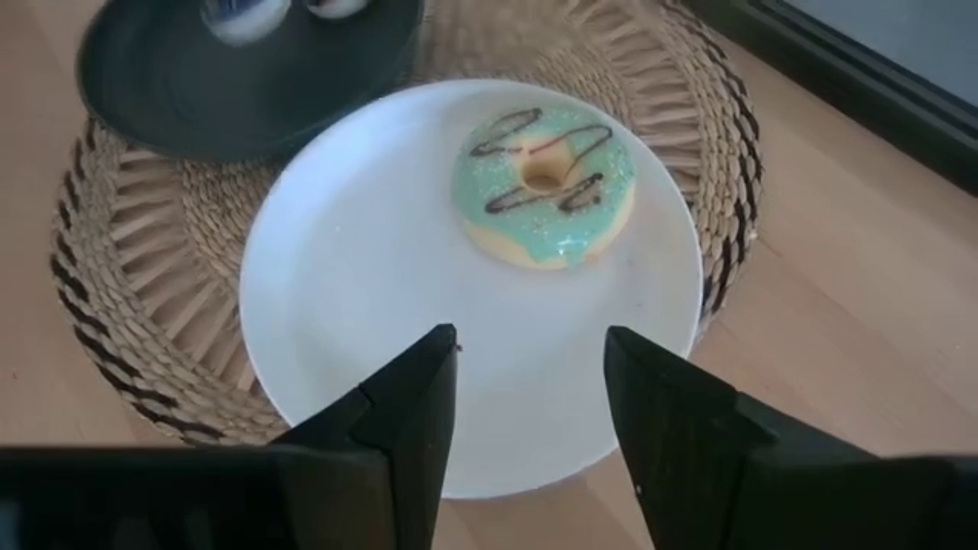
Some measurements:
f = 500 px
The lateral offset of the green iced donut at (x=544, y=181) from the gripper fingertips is 1.4 cm right.
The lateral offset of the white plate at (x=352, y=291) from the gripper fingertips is 7.3 cm left.
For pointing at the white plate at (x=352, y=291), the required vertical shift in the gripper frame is down.
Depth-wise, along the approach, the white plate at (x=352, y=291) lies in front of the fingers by 11.5 cm.
